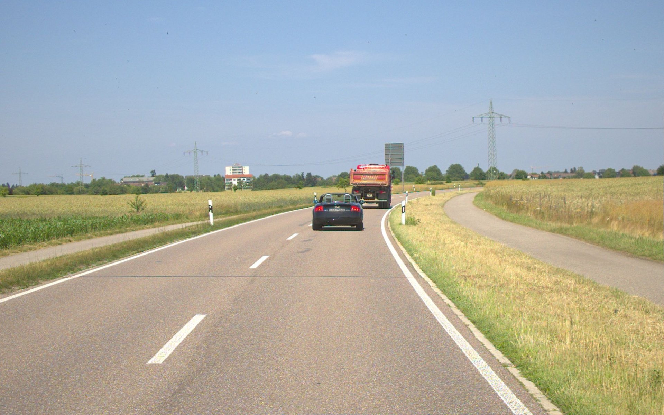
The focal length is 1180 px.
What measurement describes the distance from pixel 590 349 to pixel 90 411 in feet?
17.0

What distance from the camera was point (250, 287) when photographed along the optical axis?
1773 cm

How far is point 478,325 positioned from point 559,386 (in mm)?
4391

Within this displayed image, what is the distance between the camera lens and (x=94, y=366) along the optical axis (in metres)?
10.1

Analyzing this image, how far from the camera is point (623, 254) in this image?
31183mm

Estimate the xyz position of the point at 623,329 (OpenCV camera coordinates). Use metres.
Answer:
(3.28, 1.40, 13.25)

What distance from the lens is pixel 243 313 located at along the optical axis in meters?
14.2

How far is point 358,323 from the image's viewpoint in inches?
526

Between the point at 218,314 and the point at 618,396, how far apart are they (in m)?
6.71

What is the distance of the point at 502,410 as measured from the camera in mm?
8248

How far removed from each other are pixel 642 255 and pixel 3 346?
2252 cm

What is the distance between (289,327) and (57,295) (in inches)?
196

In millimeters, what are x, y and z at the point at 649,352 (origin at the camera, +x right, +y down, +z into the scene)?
(3068, 1425, 11353)

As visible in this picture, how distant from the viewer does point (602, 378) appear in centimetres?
930

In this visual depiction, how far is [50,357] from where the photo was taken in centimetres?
1052

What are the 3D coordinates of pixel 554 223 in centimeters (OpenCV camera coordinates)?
(907, 83, 4776)

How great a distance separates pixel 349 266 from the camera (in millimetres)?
22690

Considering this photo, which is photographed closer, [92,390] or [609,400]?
[609,400]

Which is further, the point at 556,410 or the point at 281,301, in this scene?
the point at 281,301

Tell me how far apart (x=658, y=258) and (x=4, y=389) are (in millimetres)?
22727

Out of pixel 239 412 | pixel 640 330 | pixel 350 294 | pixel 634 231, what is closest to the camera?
pixel 239 412

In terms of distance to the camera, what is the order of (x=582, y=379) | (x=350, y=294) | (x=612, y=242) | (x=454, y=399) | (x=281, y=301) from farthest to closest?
(x=612, y=242) → (x=350, y=294) → (x=281, y=301) → (x=582, y=379) → (x=454, y=399)

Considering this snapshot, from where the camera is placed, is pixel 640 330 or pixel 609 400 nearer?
pixel 609 400
